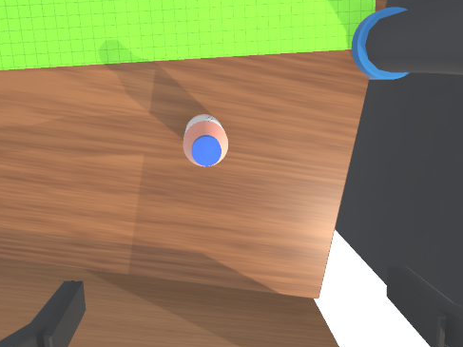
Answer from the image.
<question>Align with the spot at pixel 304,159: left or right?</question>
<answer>right</answer>
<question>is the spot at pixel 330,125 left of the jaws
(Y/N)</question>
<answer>N</answer>
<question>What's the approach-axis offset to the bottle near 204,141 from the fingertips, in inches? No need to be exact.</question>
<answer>9 inches</answer>
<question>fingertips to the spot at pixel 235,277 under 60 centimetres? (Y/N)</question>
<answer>Y</answer>
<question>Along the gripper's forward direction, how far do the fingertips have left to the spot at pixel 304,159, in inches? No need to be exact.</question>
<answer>14 inches</answer>
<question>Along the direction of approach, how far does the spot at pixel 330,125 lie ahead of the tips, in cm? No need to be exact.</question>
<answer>37 centimetres</answer>
